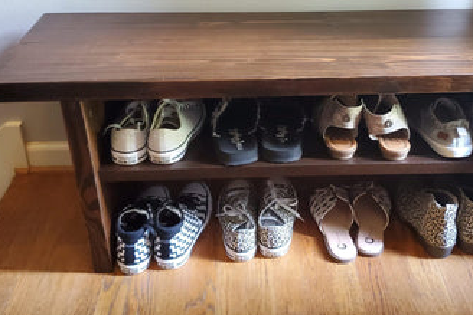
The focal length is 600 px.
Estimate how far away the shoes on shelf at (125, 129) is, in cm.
141.0
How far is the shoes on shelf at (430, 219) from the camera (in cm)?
155.6
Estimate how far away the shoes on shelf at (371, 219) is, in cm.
166.6
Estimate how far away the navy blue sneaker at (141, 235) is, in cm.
151.4
